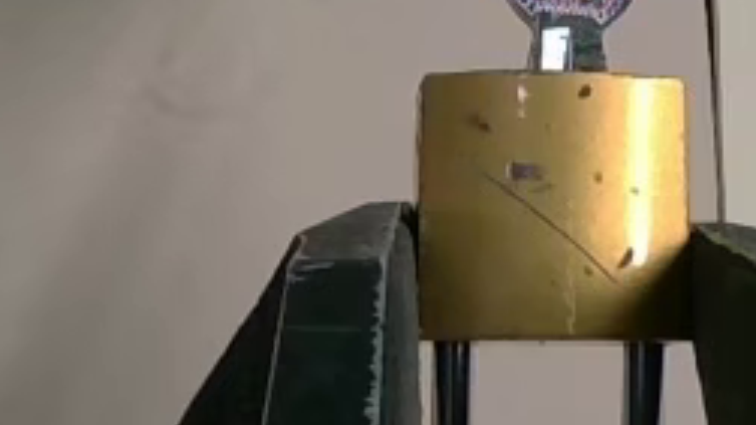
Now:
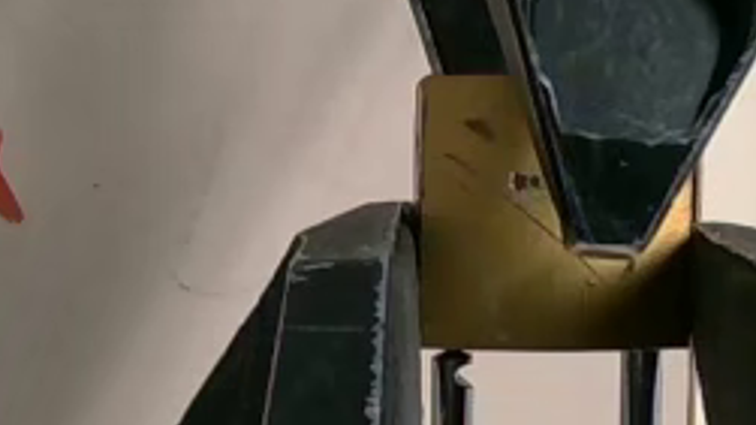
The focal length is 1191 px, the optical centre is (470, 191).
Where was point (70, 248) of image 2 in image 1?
[34, 67]
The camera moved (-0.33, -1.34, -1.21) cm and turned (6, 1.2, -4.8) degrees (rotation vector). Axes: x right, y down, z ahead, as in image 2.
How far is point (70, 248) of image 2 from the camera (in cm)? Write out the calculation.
In image 1: (34, 67)
Lens distortion: small
Corrected for the turn = (34, 67) rotated by (-6, -1.2, 4.8) degrees = (15, 154)
Shift in y = 154 - 248 = -94 px
Pixels from centre = 154 - 191 = -37 px
Depth = (focal length * move down - pixels from centre * move ahead) / shift = (1191 * (-1.34) - (-37) * (-1.21)) / (-94) = (-1595.94 - 44.77) / (-94) = -1640.71 / (-94) = 17.5 cm
